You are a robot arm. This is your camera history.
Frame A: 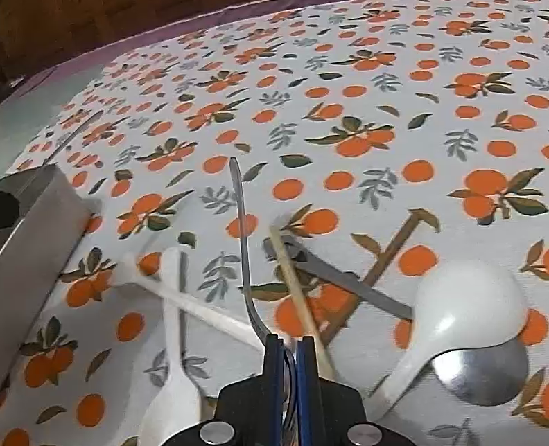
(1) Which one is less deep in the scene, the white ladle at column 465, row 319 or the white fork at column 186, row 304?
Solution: The white ladle
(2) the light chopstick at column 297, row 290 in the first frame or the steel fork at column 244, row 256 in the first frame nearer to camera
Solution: The light chopstick
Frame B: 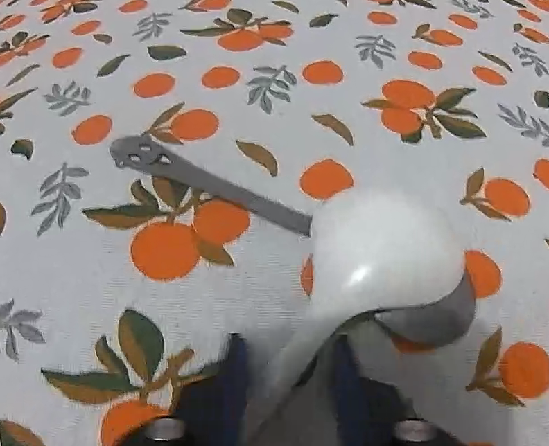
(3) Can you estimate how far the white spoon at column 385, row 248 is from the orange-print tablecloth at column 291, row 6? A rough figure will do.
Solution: 20 centimeters
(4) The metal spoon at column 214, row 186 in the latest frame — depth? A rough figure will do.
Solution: 17 centimeters
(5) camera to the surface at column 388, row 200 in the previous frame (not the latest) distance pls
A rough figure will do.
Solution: 25 centimeters
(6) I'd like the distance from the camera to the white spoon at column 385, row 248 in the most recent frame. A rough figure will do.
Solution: 12 centimeters
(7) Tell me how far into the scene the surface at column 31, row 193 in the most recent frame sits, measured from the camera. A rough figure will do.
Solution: 17 centimeters
